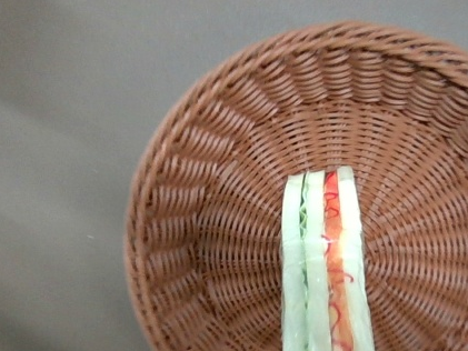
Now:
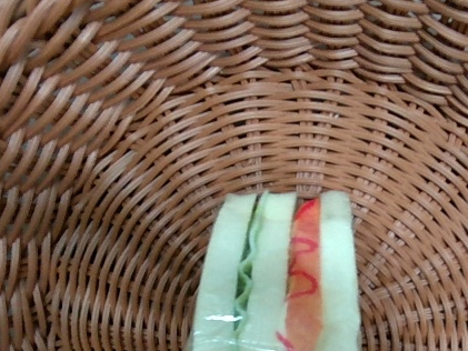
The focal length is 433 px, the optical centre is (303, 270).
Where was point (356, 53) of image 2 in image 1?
[350, 90]
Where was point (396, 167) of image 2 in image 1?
[381, 148]
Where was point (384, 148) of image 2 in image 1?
[372, 138]
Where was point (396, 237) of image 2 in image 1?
[386, 186]
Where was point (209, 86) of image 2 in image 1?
[273, 118]
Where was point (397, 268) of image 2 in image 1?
[388, 204]
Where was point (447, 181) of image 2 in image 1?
[411, 152]
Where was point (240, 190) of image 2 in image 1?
[297, 173]
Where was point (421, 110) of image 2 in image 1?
[391, 114]
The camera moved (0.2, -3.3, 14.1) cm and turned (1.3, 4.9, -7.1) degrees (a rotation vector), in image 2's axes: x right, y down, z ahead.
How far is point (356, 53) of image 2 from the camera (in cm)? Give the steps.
In image 1: (350, 90)
Lens distortion: small
Corrected for the turn = (350, 90) rotated by (-1.3, -4.9, 7.1) degrees = (334, 107)
Shift in y = 107 − 53 = 54 px
Pixels from centre = 107 − 270 = -163 px
Depth = (focal length × move down − pixels from centre × move ahead) / shift = (433 × (-3.3) − (-163) × 14.1) / 54 = (-1428.9 − (-2298.3)) / 54 = 869.4 / 54 = 16.1 cm
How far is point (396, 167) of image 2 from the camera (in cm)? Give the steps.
In image 1: (381, 148)
Lens distortion: small
Corrected for the turn = (381, 148) rotated by (-1.3, -4.9, 7.1) degrees = (357, 168)
Shift in x = 357 − 396 = -39 px
Pixels from centre = 357 − 303 = 54 px
Depth = (focal length × move right − pixels from centre × move ahead) / shift = (433 × 0.2 − 54 × 14.1) / (-39) = (86.6 − 761.4) / (-39) = -674.8 / (-39) = 17.3 cm
